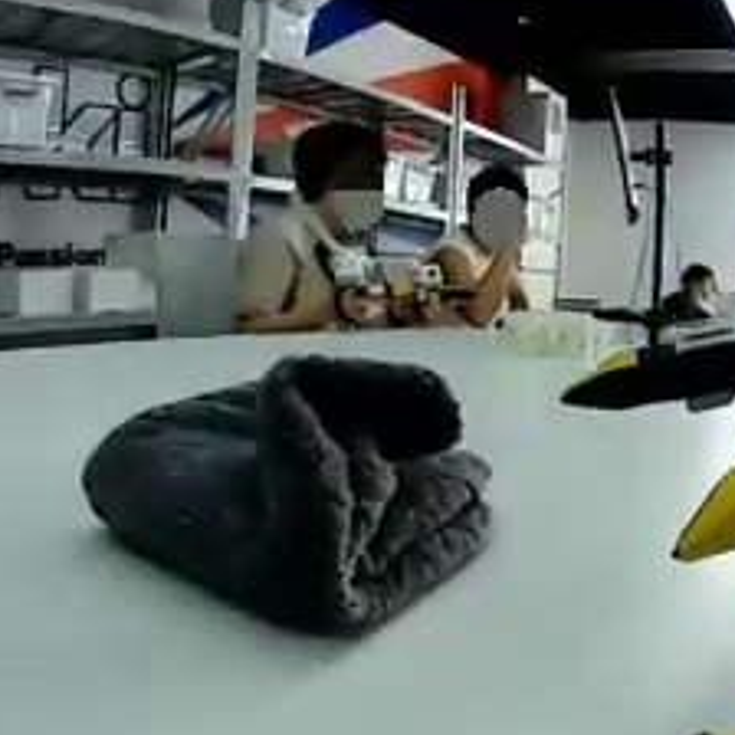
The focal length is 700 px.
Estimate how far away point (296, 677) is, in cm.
25.4
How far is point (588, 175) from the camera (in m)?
5.930
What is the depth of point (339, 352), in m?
1.218
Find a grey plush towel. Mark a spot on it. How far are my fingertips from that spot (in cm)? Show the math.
Where the fingertips would meet: pixel (328, 696), depth ≈ 12.4 cm
Grey plush towel: pixel (313, 490), depth ≈ 28.1 cm
Forward = object depth − fingertip depth = 28.1 − 12.4 = 15.7 cm
Right of the fingertips ≈ -0.9 cm
Down from the fingertips ≈ -2.6 cm
Distance = √(forward² + right² + down²) = √(15.7² + (-0.9)² + (-2.6)²) = 15.9 cm
